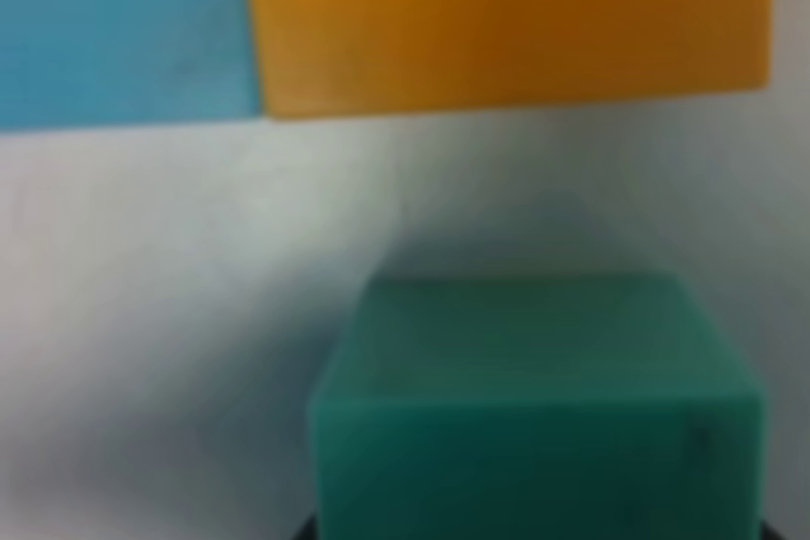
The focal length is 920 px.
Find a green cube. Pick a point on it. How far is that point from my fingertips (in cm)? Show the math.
Where the fingertips would meet: pixel (505, 537), depth ≈ 12.0 cm
Green cube: pixel (538, 475), depth ≈ 8.9 cm
Forward = object depth - fingertip depth = 8.9 - 12.0 = -3.1 cm
Right of the fingertips ≈ 0.3 cm
Down from the fingertips ≈ -1.4 cm
Straight-line distance = sqrt(forward^2 + right^2 + down^2) = sqrt((-3.1)^2 + 0.3^2 + (-1.4)^2) = 3.4 cm
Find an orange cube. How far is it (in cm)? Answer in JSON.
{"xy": [505, 20], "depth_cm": 7.5}
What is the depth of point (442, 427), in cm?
8.7
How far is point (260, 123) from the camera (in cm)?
11.1
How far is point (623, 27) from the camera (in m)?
0.075
